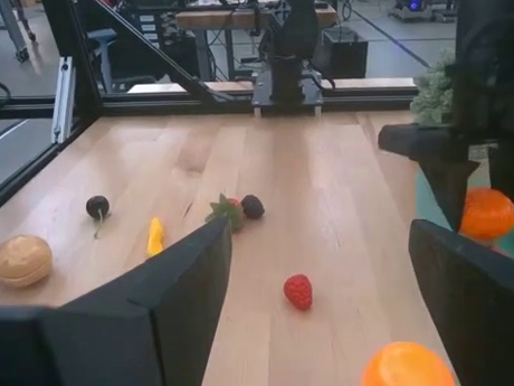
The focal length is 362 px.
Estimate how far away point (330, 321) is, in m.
0.289
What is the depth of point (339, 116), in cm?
64.1
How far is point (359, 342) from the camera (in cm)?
27.3
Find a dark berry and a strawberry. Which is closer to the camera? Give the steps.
Dark berry: at (96, 207), depth ≈ 39.7 cm
Strawberry: at (298, 291), depth ≈ 29.6 cm
Compare the depths: 29.6 < 39.7
Closer: strawberry
